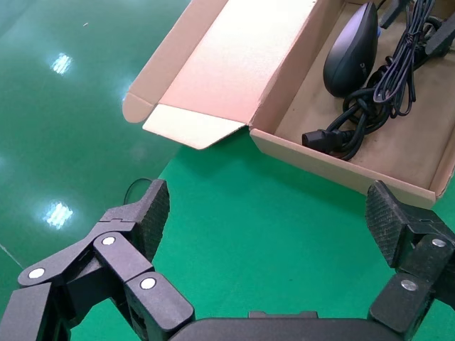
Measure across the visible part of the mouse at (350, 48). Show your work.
Physical span ≈ 4.7 cm
Edges: (336, 40), (374, 62)
Span in pixels = √((374 − 336)² + (62 − 40)²) = 44 px
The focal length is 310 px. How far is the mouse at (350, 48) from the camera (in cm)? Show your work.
Distance = focal length × physical span / span in pixels = 310 × 4.7 / 44 = 33.1 cm
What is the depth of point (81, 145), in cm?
43.0
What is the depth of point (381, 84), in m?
0.301
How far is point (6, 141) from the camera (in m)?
0.470
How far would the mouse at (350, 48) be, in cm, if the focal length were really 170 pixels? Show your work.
Distance = focal length × physical span / span in pixels = 170 × 4.7 / 44 = 18.2 cm
